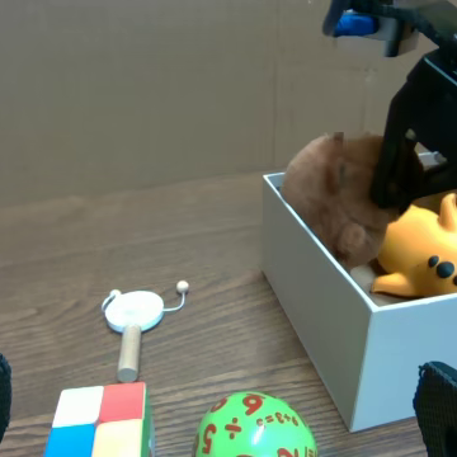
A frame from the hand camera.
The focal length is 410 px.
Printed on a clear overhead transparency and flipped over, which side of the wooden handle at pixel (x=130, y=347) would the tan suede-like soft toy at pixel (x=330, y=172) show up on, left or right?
left
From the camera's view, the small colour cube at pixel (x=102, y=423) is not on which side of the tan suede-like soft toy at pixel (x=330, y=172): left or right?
right
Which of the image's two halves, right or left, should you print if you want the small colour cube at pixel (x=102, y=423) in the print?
left
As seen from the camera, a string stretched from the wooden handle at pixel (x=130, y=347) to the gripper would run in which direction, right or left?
right
